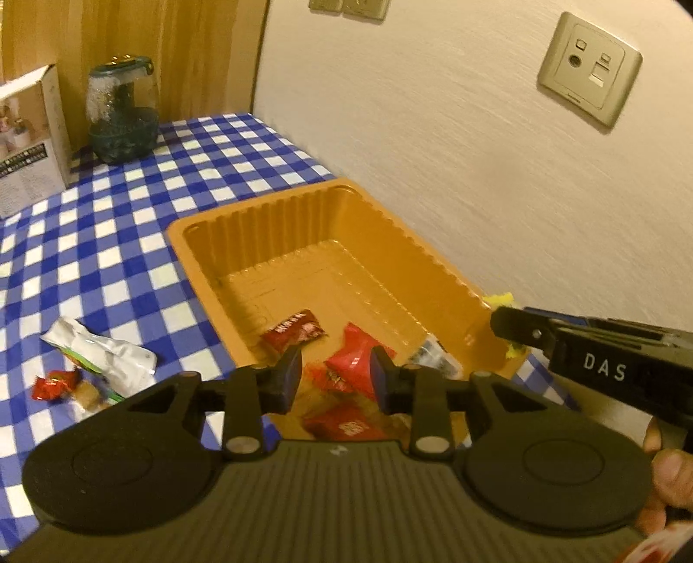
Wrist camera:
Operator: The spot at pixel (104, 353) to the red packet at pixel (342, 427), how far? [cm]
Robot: The distance is about 19.3 centimetres.
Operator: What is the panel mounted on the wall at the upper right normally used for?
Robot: It is normally used for plugging in cables.
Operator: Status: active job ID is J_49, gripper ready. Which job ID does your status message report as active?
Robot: Job J_49
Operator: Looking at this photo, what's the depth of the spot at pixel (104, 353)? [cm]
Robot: Estimated at 20.1 centimetres.
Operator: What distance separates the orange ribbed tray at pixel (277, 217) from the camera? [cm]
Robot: Somewhere near 31.5 centimetres.
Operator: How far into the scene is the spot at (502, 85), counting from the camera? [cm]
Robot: 24.7 centimetres.
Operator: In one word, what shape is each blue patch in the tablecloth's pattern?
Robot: Square
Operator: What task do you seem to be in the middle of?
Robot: I seem to be moving small wrapped packets between the table and the tray.
